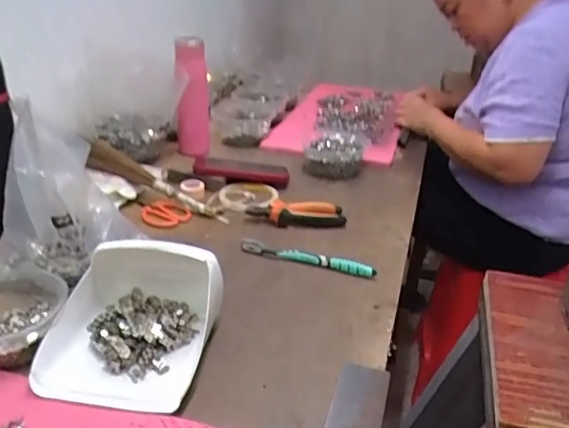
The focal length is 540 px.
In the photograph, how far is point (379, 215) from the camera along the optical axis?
0.886 metres

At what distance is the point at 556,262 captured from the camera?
1.187 metres

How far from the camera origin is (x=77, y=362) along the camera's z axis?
20.66 inches

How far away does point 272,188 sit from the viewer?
92.3 cm

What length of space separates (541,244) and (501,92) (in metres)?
0.336

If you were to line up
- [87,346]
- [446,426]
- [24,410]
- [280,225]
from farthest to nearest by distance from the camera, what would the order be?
[446,426]
[280,225]
[87,346]
[24,410]

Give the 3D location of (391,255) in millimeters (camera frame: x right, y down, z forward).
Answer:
(152, 59, 765)

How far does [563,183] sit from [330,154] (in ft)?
1.585

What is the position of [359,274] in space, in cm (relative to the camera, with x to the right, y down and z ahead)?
(9.9, 7.9, 71.1)

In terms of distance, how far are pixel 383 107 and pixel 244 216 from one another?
71.6 cm

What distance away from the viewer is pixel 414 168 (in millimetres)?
1067

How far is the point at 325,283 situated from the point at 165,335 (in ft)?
0.741

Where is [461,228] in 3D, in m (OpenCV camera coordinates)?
(0.431, 0.035, 1.315)

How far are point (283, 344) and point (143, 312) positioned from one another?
15.5cm

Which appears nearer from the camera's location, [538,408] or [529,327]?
[538,408]

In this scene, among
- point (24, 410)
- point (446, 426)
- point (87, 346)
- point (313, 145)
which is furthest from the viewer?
point (313, 145)

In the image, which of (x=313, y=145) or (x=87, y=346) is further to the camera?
(x=313, y=145)

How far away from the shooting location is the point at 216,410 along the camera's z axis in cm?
49.1

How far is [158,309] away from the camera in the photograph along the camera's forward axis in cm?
59.1

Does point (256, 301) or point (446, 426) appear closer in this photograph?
point (256, 301)

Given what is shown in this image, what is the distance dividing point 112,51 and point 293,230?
0.435 m

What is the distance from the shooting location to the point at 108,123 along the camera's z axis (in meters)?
0.946

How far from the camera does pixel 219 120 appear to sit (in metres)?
1.156
